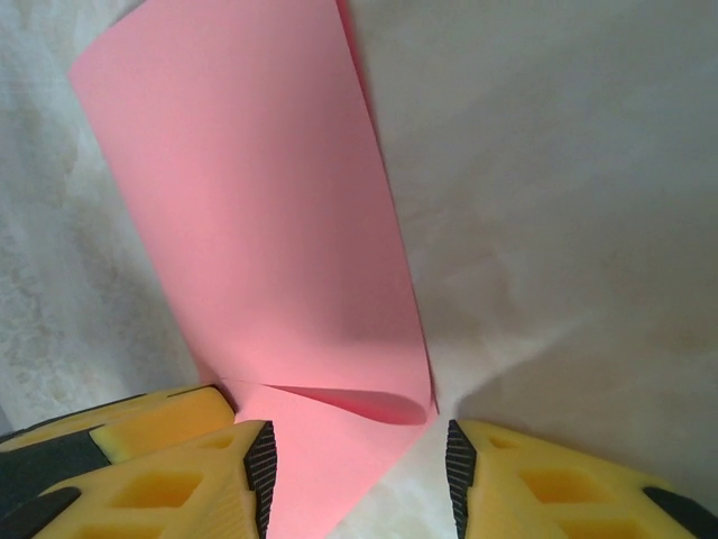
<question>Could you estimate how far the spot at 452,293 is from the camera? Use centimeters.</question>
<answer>8.4cm</answer>
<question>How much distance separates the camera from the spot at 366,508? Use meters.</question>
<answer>0.125m</answer>
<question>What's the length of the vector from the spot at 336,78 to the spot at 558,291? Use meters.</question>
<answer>0.056m</answer>
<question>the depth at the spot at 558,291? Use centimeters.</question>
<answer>7.1cm</answer>
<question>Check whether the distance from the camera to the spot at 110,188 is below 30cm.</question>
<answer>yes</answer>
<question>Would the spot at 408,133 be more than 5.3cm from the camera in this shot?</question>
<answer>yes</answer>
